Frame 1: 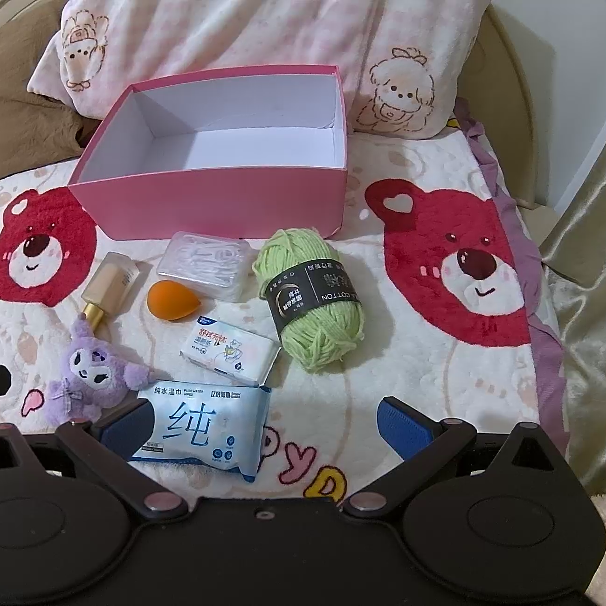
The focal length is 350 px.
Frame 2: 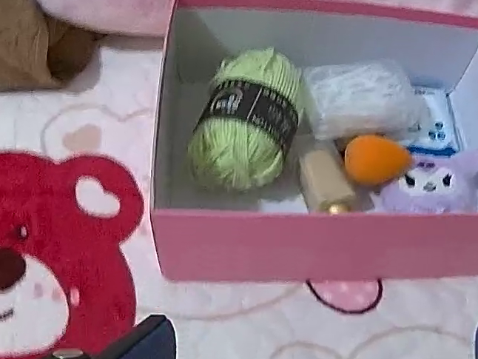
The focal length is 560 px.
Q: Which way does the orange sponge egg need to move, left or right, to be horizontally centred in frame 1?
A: right
